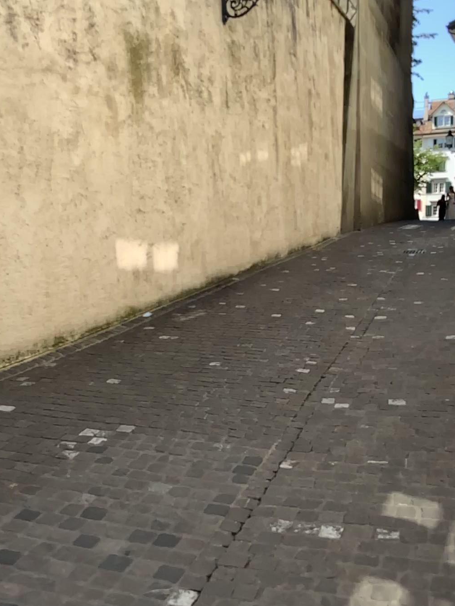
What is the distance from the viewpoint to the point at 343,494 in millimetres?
3339

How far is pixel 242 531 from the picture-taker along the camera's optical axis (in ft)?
10.0

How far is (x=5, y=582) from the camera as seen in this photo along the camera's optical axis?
8.69ft

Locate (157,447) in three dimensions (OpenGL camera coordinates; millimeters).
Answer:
(-388, -804, -3982)

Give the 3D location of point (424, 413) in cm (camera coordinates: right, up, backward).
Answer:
(120, -67, -437)

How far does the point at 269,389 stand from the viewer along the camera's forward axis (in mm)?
5004

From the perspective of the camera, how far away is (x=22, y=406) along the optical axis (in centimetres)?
459

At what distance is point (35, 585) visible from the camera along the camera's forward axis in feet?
8.64

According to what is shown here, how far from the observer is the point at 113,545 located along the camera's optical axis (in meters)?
2.94

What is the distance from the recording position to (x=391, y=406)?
14.9 feet

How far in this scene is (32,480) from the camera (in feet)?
11.5

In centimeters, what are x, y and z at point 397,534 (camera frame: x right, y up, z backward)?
(69, -94, -292)
